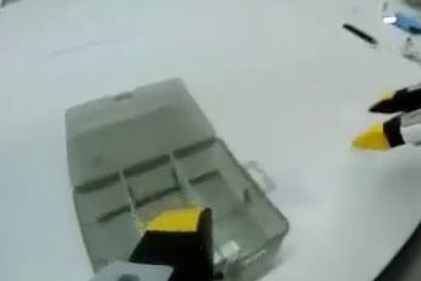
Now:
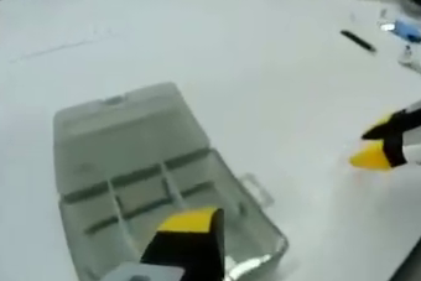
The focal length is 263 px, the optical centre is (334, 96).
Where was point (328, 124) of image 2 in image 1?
[330, 114]
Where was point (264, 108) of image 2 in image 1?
[267, 100]
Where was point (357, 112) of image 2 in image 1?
[358, 102]
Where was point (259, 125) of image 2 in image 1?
[263, 116]
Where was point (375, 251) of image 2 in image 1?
[375, 236]
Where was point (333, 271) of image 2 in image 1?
[334, 254]
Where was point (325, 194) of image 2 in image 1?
[326, 181]
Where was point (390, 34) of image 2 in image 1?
[392, 26]
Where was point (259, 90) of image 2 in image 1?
[262, 84]
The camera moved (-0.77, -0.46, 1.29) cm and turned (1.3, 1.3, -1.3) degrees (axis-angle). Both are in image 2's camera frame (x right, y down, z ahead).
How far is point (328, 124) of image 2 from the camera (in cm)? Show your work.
In image 1: (330, 114)
Lens distortion: small
With the camera's turn undone = (330, 114) rotated by (-1.3, -1.3, 1.3) degrees = (324, 120)
Shift in x = 324 - 328 = -4 px, too small to triangulate
Estimated depth: about 37.7 cm
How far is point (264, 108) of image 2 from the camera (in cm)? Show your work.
In image 1: (267, 100)
Lens distortion: small
With the camera's turn undone = (267, 100) rotated by (-1.3, -1.3, 1.3) degrees = (260, 104)
Shift in x = 260 - 264 = -4 px, too small to triangulate
Estimated depth: about 35.9 cm
